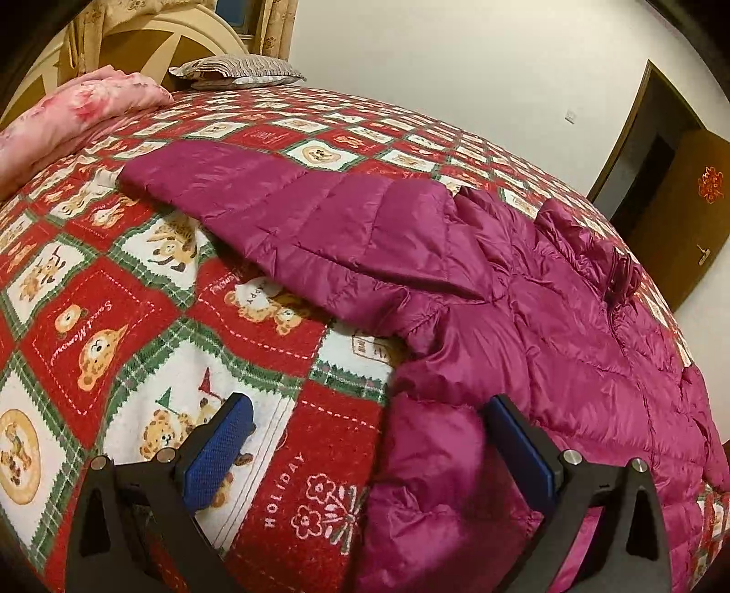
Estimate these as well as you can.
How far is the spot at [484, 527] from where the picture was taken? [inches] Just the number.
2.9
Which one is farther, camera-wise: the spot at [388, 350] or the spot at [548, 217]?
spot at [548, 217]
So how far away from us is the magenta puffer jacket near [478, 283] in this picture? [inches] Just the number.
6.1
